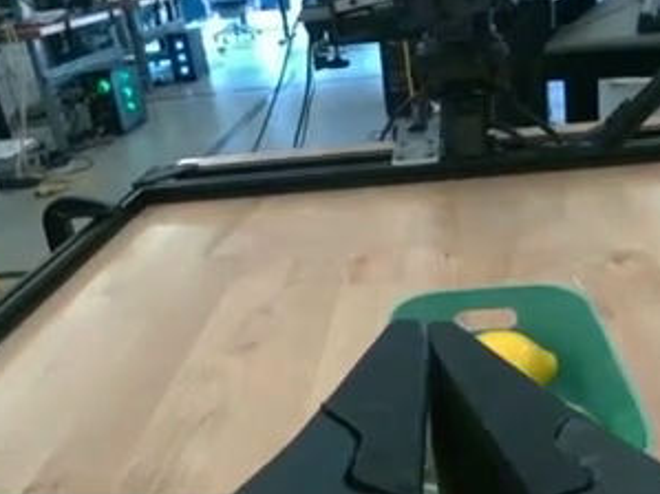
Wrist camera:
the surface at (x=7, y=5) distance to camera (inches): 174.9
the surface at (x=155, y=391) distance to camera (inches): 17.9
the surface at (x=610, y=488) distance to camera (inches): 2.3
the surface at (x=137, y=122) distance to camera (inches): 206.2
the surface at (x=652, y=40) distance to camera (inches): 39.5
